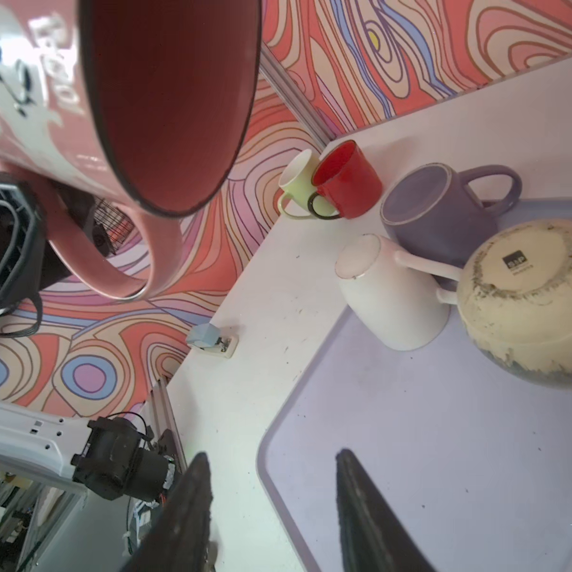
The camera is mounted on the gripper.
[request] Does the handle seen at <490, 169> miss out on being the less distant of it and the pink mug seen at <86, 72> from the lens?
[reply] yes
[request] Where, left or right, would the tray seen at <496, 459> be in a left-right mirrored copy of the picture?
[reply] left
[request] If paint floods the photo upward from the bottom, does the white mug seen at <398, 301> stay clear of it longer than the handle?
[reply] no
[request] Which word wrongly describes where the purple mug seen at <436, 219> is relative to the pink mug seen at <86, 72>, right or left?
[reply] left
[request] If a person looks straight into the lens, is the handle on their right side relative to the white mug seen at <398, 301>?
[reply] no
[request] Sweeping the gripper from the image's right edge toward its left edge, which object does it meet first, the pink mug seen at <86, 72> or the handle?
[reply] the handle
